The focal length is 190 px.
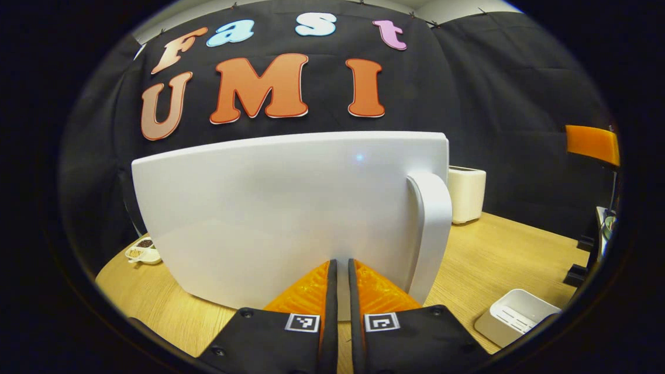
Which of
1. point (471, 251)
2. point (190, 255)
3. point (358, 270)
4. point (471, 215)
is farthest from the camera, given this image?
point (471, 215)

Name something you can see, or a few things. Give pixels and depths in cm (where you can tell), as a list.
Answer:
- small dish (143, 251)
- door (267, 213): 14.4 cm

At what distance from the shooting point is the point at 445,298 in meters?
0.198

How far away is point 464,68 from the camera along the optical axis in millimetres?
509

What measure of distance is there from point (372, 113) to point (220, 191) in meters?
0.671

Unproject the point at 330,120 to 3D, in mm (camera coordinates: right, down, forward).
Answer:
(-9, -274, 642)

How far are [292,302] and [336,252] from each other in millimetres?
70

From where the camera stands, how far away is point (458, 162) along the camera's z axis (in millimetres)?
662

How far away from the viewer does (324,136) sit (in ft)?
0.434

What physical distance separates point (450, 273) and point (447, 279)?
19 millimetres

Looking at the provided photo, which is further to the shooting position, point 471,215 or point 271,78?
point 271,78

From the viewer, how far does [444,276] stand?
252mm

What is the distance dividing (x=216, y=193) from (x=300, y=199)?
0.076 meters

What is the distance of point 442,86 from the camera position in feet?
2.101

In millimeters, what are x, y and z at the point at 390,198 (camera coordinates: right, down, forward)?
(46, 10, 142)

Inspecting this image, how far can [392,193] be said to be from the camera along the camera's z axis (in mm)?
142

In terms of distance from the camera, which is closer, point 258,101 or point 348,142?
point 348,142

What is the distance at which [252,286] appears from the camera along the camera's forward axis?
164 millimetres
